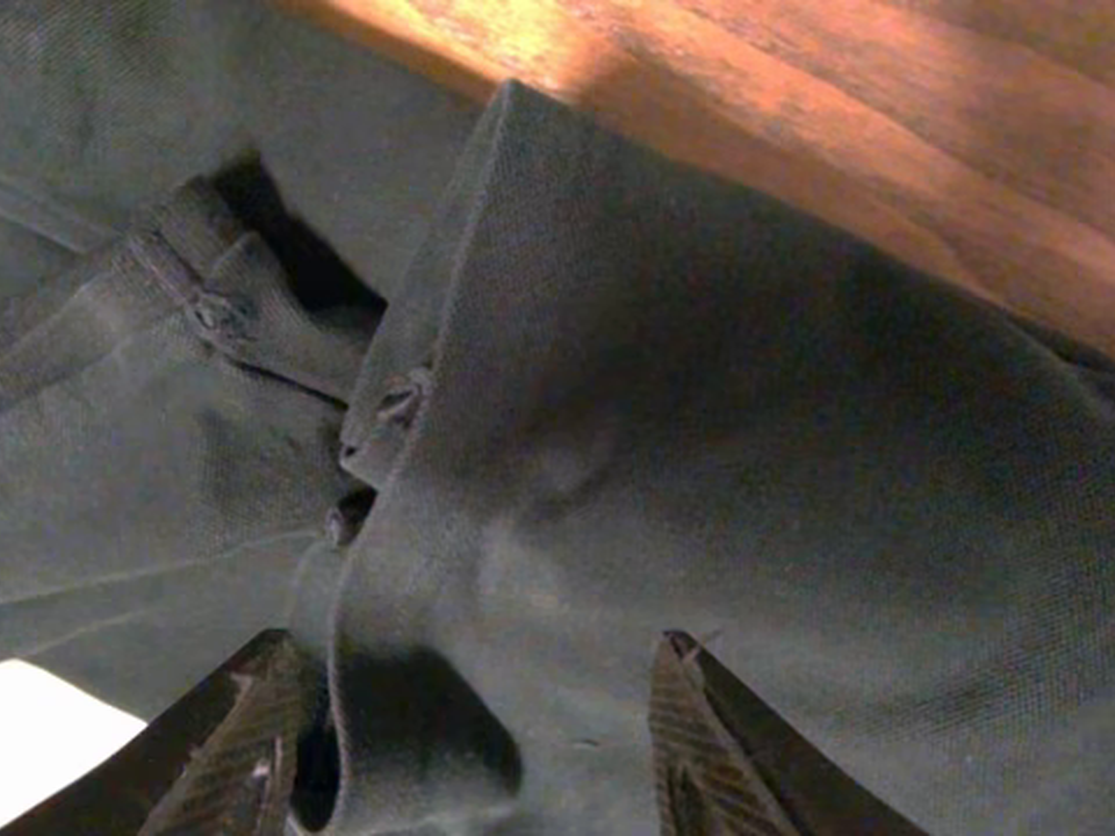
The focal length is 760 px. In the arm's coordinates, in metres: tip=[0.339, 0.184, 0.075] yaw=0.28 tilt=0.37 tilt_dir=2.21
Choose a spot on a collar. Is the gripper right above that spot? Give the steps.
Collar: pixel (414, 465)
Spot straight below the gripper: (518, 558)
Offset right in the picture: about -0.019 m
Offset up in the picture: about 0.021 m
Picture right, in the arm's axes = (cos(yaw), sin(yaw)) = (cos(0.28), sin(0.28)) = (0.961, 0.276)
Picture up, in the arm's axes = (-sin(yaw), cos(yaw)) = (-0.276, 0.961)
Move = offset right * picture right + offset up * picture up = -0.019 * (0.961, 0.276) + 0.021 * (-0.276, 0.961) = (-0.024, 0.015) m
Target = tip + move = (0.339, 0.184) + (-0.024, 0.015) = (0.315, 0.199) m
Length of the move = sqrt((-0.024)^2 + 0.015^2) = 0.028 m
Lined up (within 0.02 m)? 0.028 >= 0.02, so no
